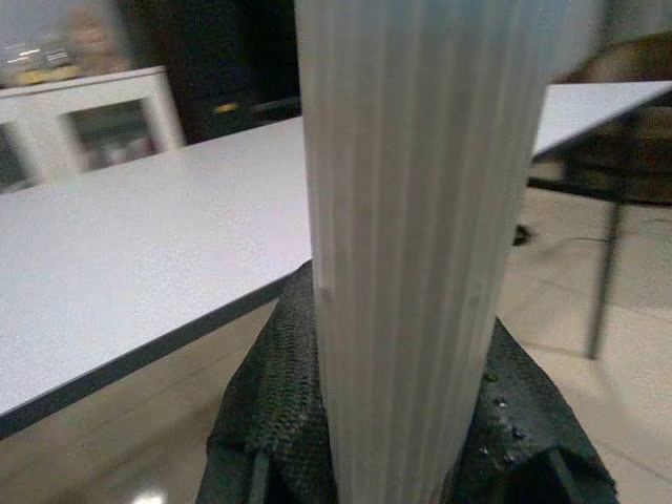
<question>From the camera, how far is the ribbed broom handle at (420,240)?</question>
<answer>The depth is 2.2 inches.</answer>
<question>Which sits in front relative to the camera, the spot at pixel (114,361) or the spot at pixel (407,130)?</question>
<answer>The spot at pixel (407,130), it seems.</answer>
<question>The spot at pixel (61,387) or the spot at pixel (273,379), farther from camera?</question>
<answer>the spot at pixel (61,387)</answer>
